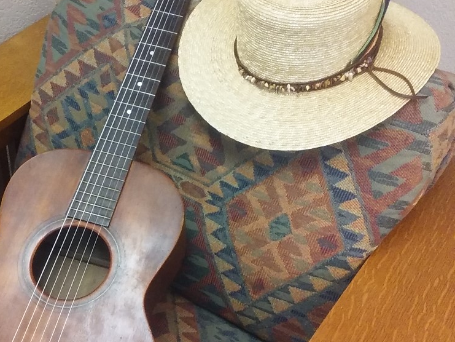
The acoustic guitar @ 57,323 appears at a camera distance of 120.6 centimeters.
The distance from the camera to the hat crown is 110.9 centimeters.
Out of the straw hat @ 303,45 and the guitar string @ 90,253, the one further from the camera is the guitar string.
